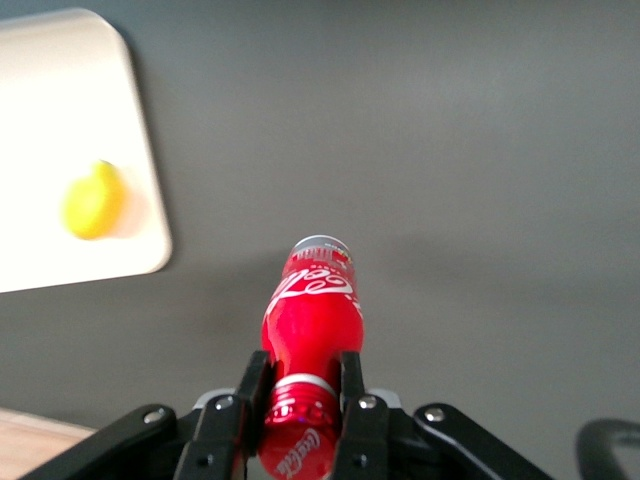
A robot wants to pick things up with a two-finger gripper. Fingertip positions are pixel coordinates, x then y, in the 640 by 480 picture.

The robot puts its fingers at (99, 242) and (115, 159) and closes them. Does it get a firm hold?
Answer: Yes

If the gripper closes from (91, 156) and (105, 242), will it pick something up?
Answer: Yes

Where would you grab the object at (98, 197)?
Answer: [[62, 195], [139, 216]]

